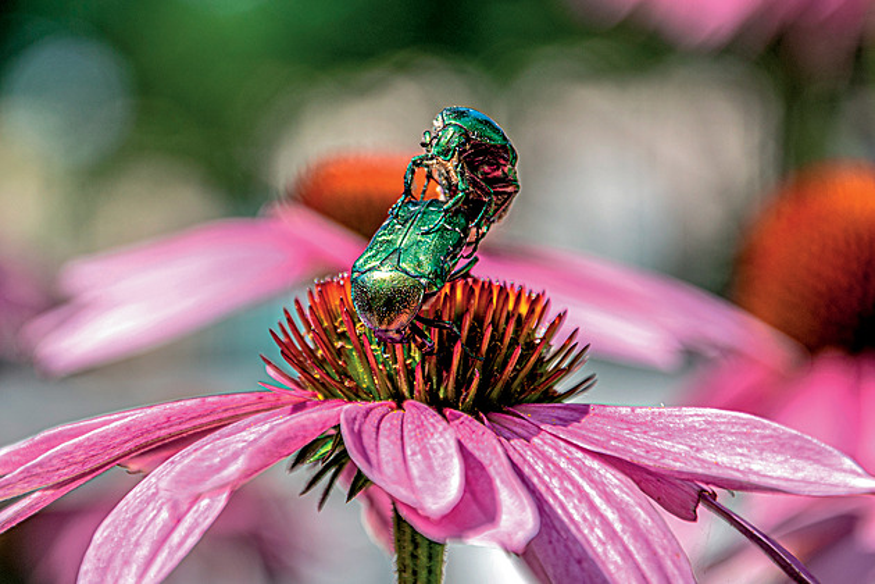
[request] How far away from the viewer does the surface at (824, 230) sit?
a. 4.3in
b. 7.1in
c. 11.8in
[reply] c.
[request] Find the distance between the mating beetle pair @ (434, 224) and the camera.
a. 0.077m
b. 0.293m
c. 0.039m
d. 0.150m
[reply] d.
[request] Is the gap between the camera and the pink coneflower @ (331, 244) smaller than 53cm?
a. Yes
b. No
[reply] a.
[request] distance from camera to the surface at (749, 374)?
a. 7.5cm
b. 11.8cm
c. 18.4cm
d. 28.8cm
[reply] d.
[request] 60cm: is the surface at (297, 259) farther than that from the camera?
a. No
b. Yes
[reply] a.
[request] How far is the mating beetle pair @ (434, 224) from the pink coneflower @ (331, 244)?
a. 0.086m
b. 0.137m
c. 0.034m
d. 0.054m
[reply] a.
